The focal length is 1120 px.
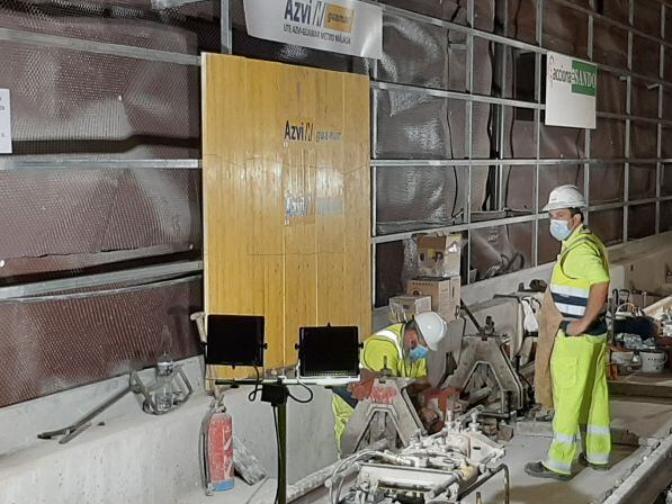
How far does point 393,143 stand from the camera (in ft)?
36.9

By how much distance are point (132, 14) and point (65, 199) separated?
1.41 meters

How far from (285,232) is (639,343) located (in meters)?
5.36

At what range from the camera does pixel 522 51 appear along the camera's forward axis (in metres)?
14.2

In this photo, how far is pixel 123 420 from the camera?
7.50 m

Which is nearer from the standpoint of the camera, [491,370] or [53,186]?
[53,186]

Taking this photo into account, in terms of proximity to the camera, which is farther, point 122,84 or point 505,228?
point 505,228

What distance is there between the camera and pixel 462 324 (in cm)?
1156

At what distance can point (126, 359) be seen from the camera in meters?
7.81

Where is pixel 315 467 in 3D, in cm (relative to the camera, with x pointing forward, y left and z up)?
(914, 16, -176)

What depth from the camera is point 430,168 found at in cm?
1207

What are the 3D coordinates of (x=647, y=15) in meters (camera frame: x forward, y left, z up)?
(19.22, -5.40, 4.10)

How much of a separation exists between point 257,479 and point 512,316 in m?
5.49

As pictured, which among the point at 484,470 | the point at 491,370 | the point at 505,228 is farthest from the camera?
the point at 505,228

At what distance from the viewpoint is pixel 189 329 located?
8393mm

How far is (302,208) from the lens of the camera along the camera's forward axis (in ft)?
30.1

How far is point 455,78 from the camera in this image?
12.4 m

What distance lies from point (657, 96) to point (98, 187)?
48.4ft

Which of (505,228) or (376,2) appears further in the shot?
(505,228)

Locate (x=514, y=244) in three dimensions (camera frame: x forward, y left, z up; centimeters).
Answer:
(1447, -232, 9)

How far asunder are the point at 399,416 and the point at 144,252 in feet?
7.00

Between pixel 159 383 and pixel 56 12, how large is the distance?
2.59 meters

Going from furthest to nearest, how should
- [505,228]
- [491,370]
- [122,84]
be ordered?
[505,228]
[491,370]
[122,84]
